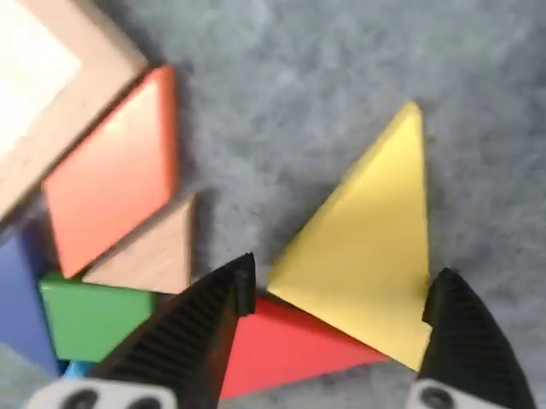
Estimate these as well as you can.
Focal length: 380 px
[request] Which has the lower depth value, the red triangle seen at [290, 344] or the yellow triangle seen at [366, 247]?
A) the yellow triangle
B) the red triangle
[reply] A
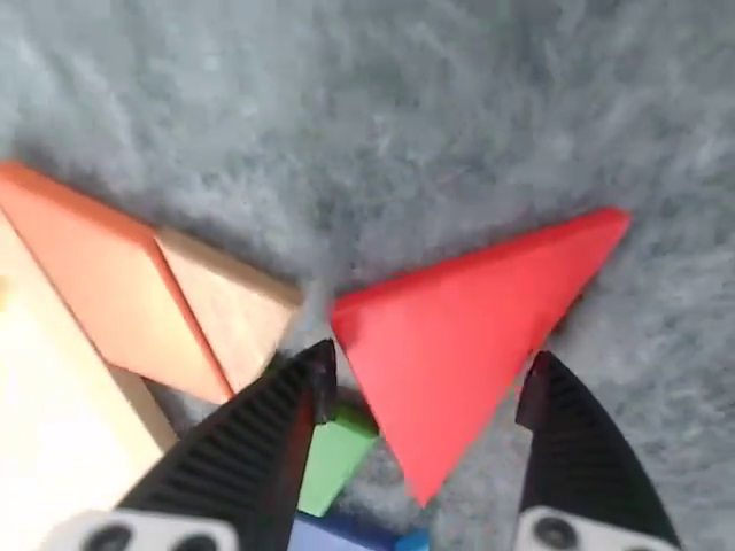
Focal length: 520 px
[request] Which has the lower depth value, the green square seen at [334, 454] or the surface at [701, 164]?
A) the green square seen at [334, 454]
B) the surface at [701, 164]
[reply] B
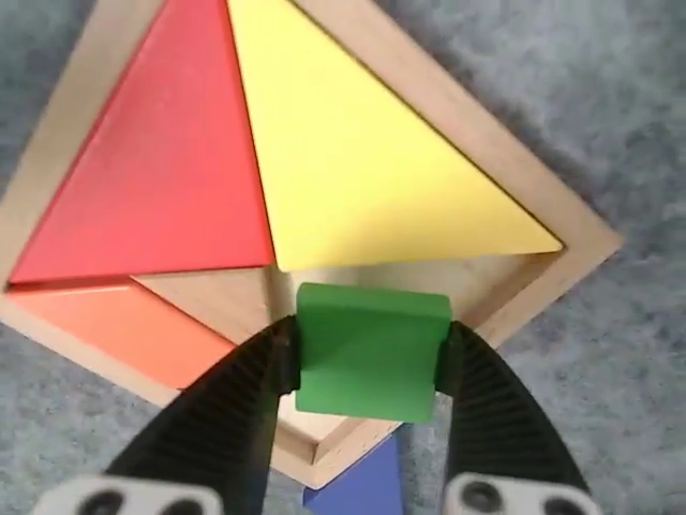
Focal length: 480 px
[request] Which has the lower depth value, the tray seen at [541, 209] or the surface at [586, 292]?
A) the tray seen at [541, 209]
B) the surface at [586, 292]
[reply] A
